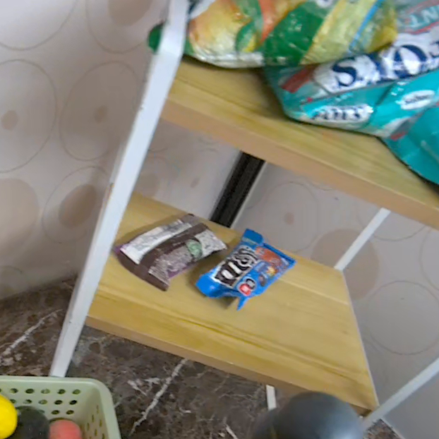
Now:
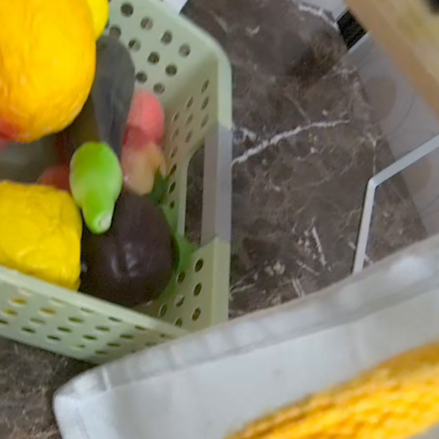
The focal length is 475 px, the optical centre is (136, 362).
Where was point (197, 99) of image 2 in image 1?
[96, 418]
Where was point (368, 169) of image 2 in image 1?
hidden
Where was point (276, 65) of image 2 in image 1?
hidden
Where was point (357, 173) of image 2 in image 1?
hidden
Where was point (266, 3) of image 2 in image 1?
hidden
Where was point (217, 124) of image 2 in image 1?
out of view
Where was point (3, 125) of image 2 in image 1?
out of view
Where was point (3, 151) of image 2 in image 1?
out of view
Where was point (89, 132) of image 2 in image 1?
out of view
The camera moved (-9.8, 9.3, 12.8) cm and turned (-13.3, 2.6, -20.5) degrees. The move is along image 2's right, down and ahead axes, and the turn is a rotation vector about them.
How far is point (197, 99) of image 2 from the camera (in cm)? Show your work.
Same point in image 1: (96, 418)
Lens distortion: small, but non-square pixels can throw off triangulation
Estimated depth ≈ 32.3 cm
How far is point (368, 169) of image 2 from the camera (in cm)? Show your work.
Same point in image 1: hidden, so can't triangulate
Estimated depth ≈ 55.5 cm
